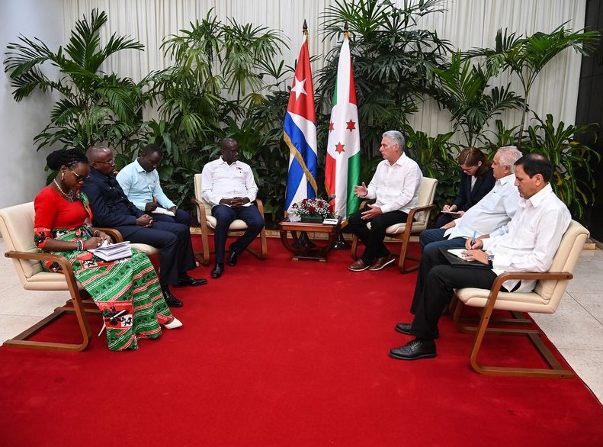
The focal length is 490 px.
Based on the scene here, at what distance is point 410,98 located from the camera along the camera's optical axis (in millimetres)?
6340

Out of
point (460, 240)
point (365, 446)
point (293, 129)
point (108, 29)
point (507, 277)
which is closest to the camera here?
point (365, 446)

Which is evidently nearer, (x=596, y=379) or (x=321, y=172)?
(x=596, y=379)

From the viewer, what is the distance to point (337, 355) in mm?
3145

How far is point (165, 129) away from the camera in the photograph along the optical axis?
6.29 m

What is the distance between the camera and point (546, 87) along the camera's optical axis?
20.5 ft

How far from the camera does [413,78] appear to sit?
620cm

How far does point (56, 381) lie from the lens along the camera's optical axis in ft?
9.16

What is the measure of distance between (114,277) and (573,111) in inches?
231

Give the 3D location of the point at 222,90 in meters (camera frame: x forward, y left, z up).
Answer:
(6.71, 1.08, 1.81)

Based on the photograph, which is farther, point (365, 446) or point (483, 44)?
point (483, 44)

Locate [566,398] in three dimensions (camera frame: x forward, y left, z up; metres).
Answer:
(2.67, -1.44, -0.95)

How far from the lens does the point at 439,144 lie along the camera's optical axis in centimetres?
591

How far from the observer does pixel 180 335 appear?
11.2 feet

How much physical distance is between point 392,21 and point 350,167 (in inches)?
77.7

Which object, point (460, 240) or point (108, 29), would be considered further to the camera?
point (108, 29)

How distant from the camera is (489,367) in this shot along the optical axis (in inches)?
115

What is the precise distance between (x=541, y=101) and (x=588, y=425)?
489 cm

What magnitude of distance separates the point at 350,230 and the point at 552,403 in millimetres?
2829

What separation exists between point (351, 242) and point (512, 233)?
285cm

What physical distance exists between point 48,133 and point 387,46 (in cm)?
448

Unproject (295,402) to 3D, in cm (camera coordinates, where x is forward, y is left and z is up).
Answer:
(261, 3, -95)

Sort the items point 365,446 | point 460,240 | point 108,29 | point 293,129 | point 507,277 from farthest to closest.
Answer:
point 108,29
point 293,129
point 460,240
point 507,277
point 365,446
